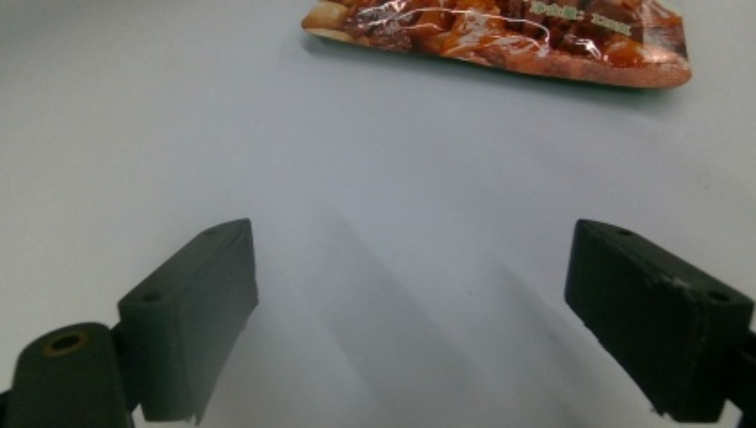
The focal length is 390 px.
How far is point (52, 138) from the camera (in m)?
0.167
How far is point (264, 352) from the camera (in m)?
0.115
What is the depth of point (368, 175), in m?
0.142
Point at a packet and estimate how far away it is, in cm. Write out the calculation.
Location: (610, 41)
Opposite edges: (355, 43), (685, 43)
Apparent size = 685 - 355 = 330 px
Physical size ~ 13.1 cm
Depth = focal length * physical size / apparent size = 390 * 13.1 / 330 = 15.5 cm
